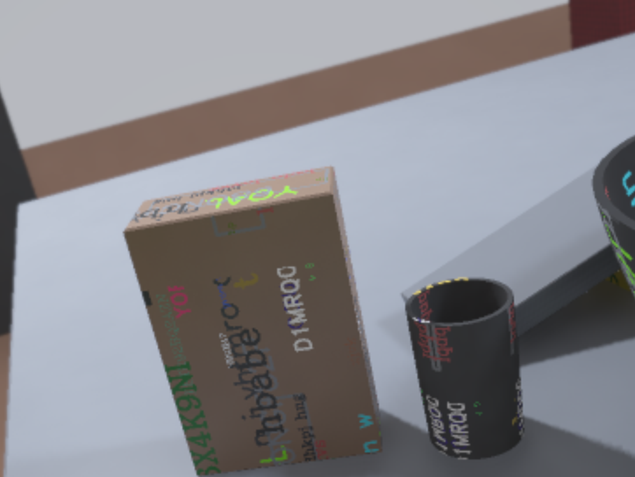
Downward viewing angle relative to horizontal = 20 degrees
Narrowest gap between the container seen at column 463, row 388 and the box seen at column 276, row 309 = 1.6 centimeters
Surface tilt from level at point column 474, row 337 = 89 degrees
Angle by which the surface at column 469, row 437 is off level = 88 degrees
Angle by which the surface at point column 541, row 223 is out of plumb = 74 degrees
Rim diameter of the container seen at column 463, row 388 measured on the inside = 3.2 centimeters
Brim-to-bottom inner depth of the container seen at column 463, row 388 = 4.4 centimeters
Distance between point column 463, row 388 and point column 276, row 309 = 6.6 centimeters
